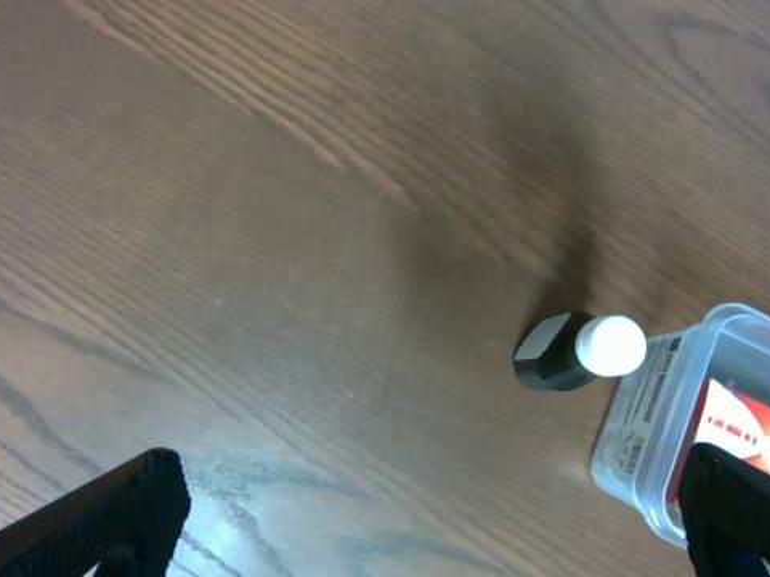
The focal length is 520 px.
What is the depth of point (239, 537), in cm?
32.4
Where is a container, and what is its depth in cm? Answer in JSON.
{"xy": [743, 350], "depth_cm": 31.8}
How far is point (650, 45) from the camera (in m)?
0.42
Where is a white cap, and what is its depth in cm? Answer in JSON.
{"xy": [611, 337], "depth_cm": 25.7}
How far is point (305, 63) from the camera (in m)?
0.38
